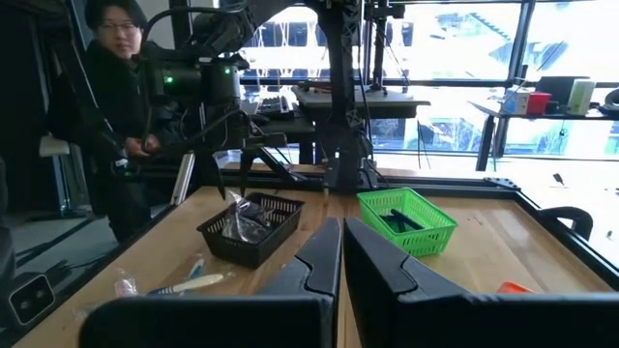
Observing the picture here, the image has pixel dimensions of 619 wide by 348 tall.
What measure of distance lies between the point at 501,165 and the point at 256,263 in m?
3.450

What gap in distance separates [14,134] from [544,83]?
366.0 cm

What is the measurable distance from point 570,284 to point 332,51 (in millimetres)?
541

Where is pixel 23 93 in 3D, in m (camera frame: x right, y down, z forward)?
(-1.904, -0.522, 2.017)

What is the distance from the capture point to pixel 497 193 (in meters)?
0.696

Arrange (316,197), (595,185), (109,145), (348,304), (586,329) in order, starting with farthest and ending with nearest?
1. (595,185)
2. (109,145)
3. (316,197)
4. (348,304)
5. (586,329)

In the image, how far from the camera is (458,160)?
3.325m

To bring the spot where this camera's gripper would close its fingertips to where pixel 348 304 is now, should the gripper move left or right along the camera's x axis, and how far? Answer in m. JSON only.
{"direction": "right", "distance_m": 0.032}

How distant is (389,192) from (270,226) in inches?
9.08

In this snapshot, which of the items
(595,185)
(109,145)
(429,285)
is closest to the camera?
(429,285)

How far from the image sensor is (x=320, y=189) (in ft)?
2.413

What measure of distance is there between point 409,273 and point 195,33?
1.618ft

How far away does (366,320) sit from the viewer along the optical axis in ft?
0.252

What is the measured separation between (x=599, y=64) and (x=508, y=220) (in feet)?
11.410

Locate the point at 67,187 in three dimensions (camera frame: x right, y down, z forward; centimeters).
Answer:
(-180.8, 9.9, 224.9)

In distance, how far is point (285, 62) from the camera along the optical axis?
10.798ft

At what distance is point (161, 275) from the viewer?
0.445 meters

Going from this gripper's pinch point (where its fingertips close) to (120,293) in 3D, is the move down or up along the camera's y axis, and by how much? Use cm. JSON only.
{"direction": "down", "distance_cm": 12.3}

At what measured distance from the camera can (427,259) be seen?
0.486 meters

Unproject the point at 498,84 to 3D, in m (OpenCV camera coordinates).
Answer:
(1.872, -0.910, 3.176)

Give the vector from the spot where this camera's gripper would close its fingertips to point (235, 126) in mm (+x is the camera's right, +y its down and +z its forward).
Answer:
(-123, -85, 329)

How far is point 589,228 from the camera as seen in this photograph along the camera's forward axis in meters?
0.556

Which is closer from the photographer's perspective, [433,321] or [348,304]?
[433,321]

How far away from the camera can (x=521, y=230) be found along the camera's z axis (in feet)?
1.873

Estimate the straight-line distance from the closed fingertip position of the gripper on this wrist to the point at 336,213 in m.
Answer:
0.529

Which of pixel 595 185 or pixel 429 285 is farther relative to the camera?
pixel 595 185

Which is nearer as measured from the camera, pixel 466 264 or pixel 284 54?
pixel 466 264
